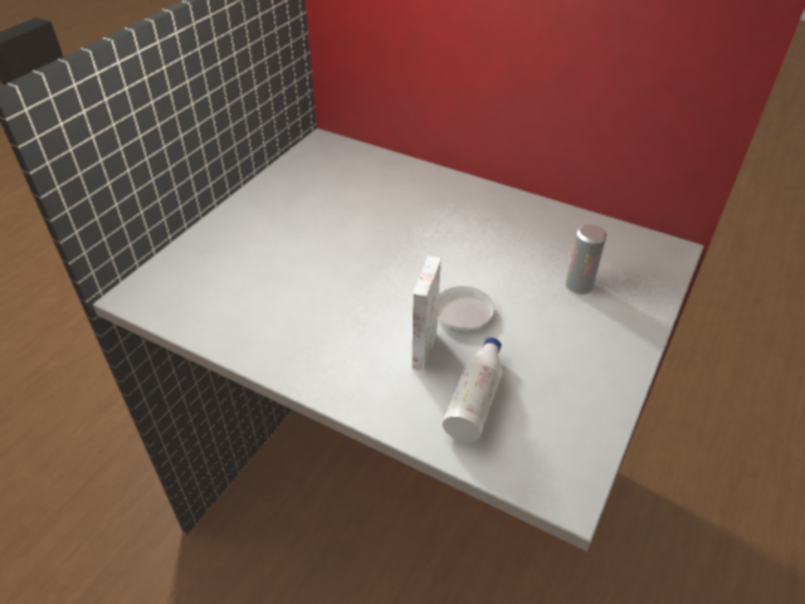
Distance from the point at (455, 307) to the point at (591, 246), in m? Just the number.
0.27
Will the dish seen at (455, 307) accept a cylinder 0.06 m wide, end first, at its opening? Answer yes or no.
yes
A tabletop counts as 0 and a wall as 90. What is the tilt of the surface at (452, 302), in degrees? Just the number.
1
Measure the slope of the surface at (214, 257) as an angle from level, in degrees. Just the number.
0
